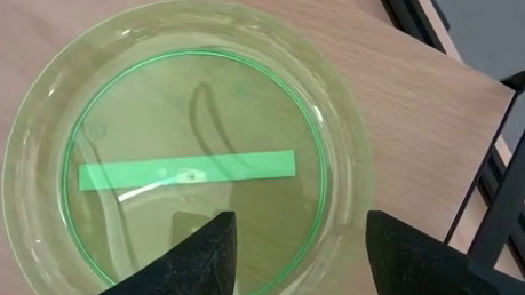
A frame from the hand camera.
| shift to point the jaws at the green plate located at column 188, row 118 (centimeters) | 5.1 left / 1.1 up |
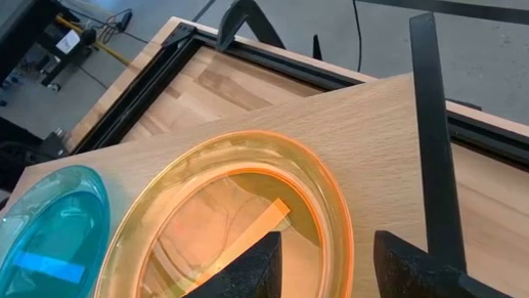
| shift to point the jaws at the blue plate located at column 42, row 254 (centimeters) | 22.7 left / 9.5 down |
